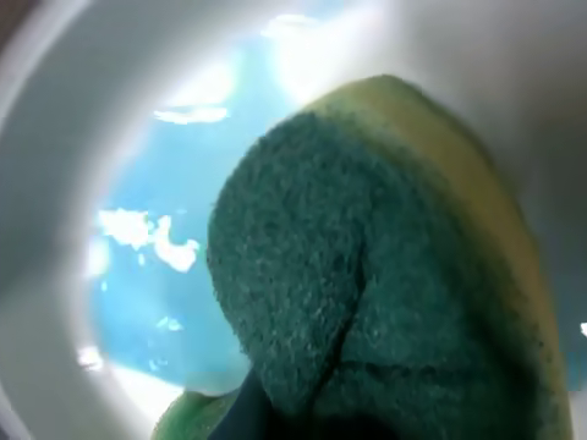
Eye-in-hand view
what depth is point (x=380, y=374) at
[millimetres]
Estimated at 70 millimetres.

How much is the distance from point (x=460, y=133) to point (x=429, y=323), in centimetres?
Close to 4.1 centimetres.

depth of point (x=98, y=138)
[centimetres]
9.1 centimetres.

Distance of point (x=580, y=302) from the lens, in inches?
Close to 3.5 inches.

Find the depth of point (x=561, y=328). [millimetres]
It's 92 millimetres away.

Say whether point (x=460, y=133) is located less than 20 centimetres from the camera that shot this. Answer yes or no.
yes

